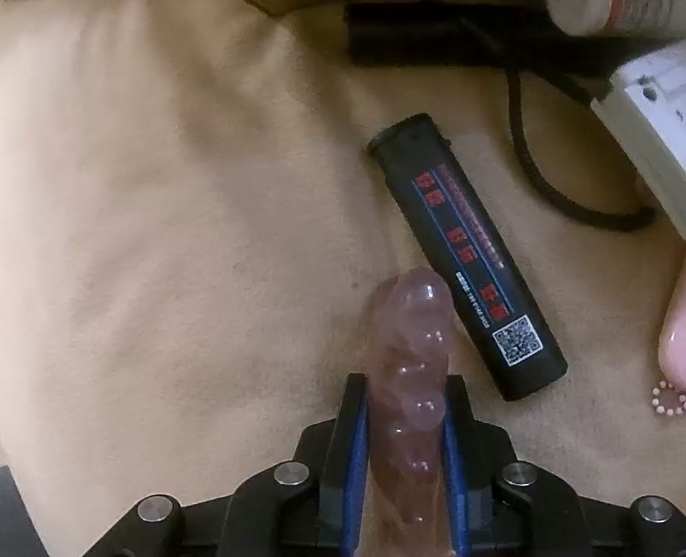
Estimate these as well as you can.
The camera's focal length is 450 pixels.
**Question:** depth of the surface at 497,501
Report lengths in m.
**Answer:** I'd estimate 0.073 m.

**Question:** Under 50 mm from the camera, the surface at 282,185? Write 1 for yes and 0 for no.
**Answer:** 0

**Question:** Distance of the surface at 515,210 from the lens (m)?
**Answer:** Roughly 0.108 m from the viewpoint.

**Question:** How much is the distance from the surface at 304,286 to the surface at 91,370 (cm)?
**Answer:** It comes to 7.8 cm.

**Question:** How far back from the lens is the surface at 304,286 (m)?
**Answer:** I'd say 0.116 m.

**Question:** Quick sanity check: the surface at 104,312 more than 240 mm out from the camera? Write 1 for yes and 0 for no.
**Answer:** 0

